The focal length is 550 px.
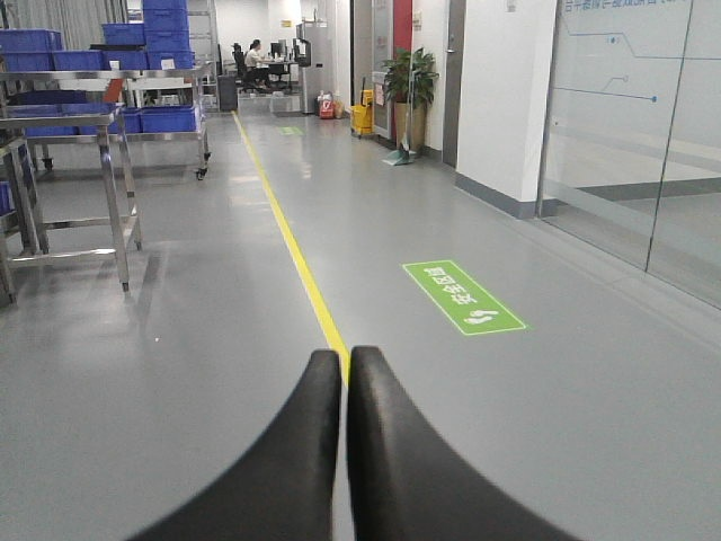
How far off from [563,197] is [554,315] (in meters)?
1.185

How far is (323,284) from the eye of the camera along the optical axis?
2.547m

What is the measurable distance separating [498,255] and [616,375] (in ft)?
3.699

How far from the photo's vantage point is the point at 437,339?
207.1 centimetres

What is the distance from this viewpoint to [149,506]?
4.316ft

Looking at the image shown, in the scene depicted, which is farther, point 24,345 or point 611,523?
point 24,345

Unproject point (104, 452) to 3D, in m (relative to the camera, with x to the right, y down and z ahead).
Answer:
(-0.655, 0.550, 1.496)

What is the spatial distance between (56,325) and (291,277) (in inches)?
38.64

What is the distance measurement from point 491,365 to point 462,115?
262.8cm

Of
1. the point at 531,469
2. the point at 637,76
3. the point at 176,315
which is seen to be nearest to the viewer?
the point at 531,469

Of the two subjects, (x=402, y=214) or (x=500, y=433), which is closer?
(x=500, y=433)

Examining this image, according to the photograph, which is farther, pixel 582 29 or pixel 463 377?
pixel 582 29

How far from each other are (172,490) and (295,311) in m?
1.005

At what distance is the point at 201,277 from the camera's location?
2.626 meters

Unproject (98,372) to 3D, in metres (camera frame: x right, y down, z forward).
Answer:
(-0.838, 0.422, 1.868)

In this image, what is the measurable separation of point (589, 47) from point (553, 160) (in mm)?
645

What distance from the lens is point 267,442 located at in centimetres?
8.1

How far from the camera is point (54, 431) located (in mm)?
1579

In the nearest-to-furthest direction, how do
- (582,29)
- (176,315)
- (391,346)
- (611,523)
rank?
(611,523) < (391,346) < (176,315) < (582,29)

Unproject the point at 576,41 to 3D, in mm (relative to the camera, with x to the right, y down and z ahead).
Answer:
(1208, -1097, 3018)

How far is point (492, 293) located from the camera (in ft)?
8.089

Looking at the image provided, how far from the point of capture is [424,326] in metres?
2.170

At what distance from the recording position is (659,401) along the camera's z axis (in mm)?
1717
